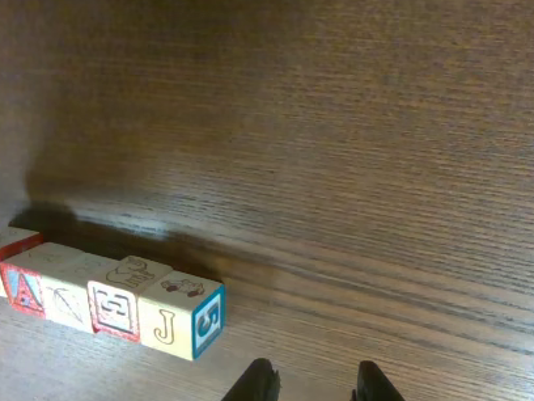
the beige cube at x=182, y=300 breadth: 4.3 cm.
